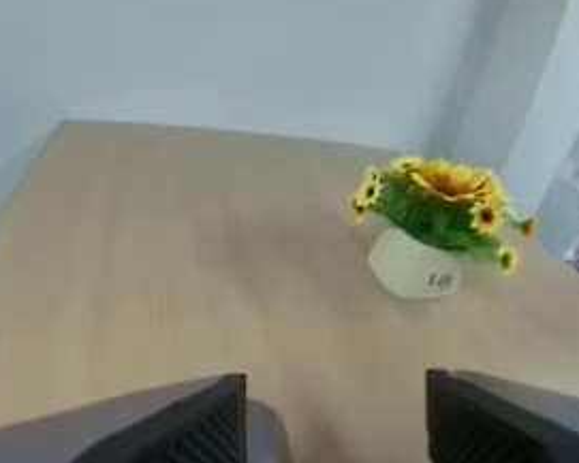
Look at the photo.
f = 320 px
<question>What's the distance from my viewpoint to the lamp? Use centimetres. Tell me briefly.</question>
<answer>No lamp in view, so I can't say.</answer>
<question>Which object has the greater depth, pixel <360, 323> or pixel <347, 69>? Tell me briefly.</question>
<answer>Comparing pixel <347, 69> and pixel <360, 323>, the more distant object is pixel <347, 69>.</answer>
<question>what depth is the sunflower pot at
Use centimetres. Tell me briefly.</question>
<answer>The sunflower pot sits 35 cm from the camera.</answer>
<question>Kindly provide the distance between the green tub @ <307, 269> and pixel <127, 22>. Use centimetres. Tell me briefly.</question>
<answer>I can't answer that: there isn't a green tub in the photo.</answer>
